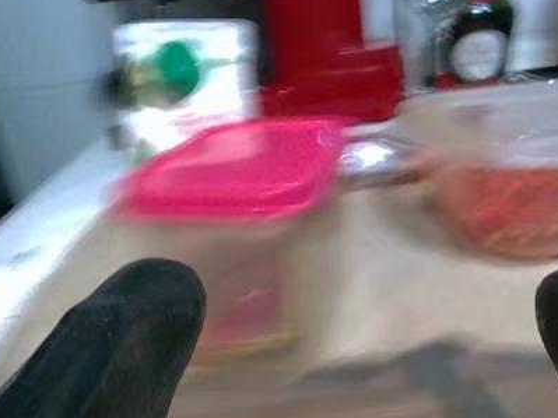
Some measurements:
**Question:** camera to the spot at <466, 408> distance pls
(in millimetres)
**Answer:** Approximately 293 millimetres.

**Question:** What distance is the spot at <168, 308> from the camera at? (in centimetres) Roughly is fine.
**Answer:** It's 9 centimetres away.

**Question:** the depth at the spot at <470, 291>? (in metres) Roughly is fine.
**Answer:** 0.26 metres from the camera.

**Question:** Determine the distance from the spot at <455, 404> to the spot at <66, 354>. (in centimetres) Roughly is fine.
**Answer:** About 27 centimetres.

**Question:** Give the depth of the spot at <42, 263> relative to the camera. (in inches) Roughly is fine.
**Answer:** 12 inches, roughly.

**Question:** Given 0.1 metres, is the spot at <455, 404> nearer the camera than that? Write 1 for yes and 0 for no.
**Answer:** 0

